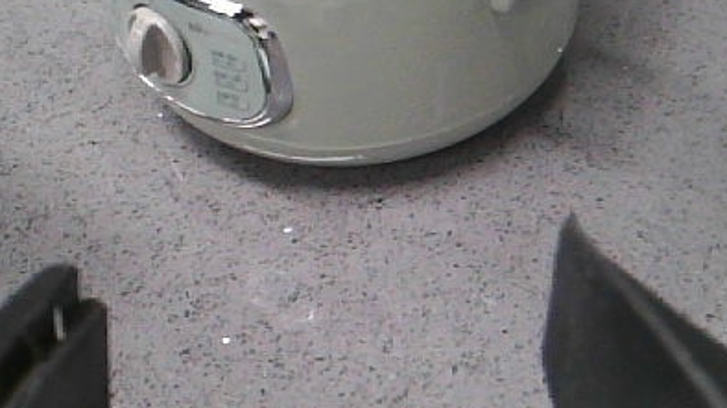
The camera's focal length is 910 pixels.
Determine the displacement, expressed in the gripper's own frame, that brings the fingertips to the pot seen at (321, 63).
Right 0.3 centimeters, down 6.0 centimeters, forward 26.4 centimeters
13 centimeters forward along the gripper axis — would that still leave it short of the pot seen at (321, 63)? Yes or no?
Yes
